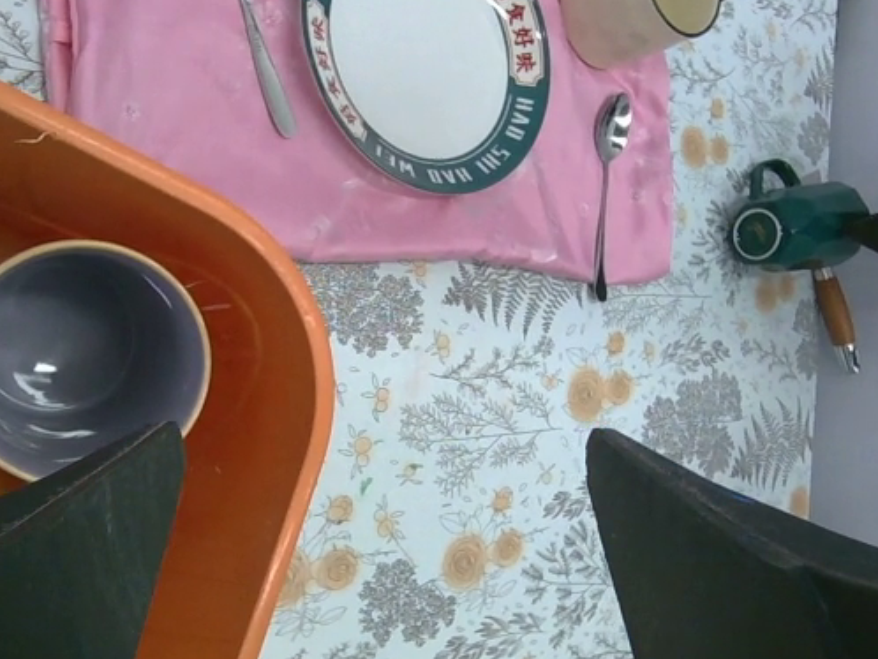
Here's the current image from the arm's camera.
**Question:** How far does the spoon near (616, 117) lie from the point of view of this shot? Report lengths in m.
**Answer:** 0.554 m

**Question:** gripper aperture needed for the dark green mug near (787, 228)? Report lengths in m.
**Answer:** 0.115 m

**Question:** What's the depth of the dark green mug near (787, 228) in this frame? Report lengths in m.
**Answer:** 0.610 m

